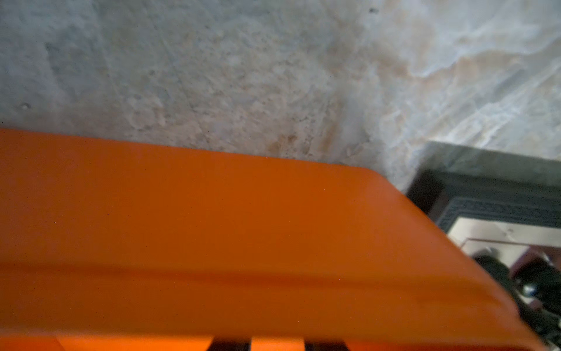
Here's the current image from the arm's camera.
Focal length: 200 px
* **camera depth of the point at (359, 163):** 0.084 m.
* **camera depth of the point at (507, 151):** 0.084 m.
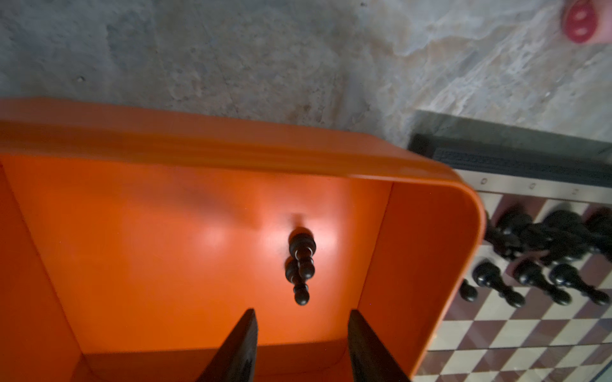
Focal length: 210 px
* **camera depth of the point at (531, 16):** 0.099 m.
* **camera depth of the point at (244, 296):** 0.138 m.
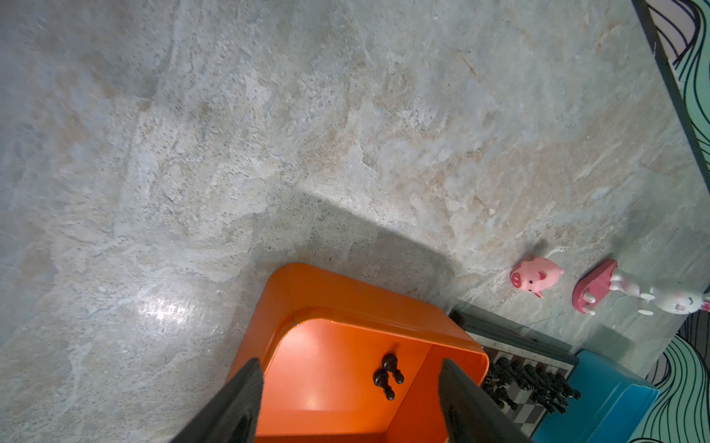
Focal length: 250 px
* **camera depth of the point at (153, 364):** 0.167 m.
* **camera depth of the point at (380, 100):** 0.170 m.
